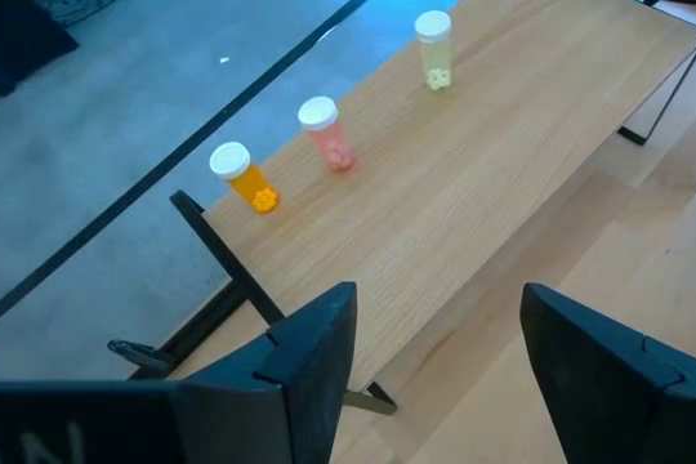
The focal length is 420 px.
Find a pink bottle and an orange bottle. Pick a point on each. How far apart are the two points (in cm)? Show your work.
Pink bottle: at (316, 111), depth: about 28.9 cm
Orange bottle: at (233, 168), depth: about 28.2 cm
Offset in the image plane: about 6.8 cm
Depth offset = 28.9 - 28.2 = 0.7 cm
Total distance = sqrt(offset in the image plane^2 + depth offset^2) = sqrt(6.8^2 + 0.7^2) = 6.8 cm
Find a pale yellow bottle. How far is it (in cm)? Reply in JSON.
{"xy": [435, 23], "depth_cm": 30.8}
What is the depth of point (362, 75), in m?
1.675
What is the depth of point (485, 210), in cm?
30.5
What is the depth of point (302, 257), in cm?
31.1
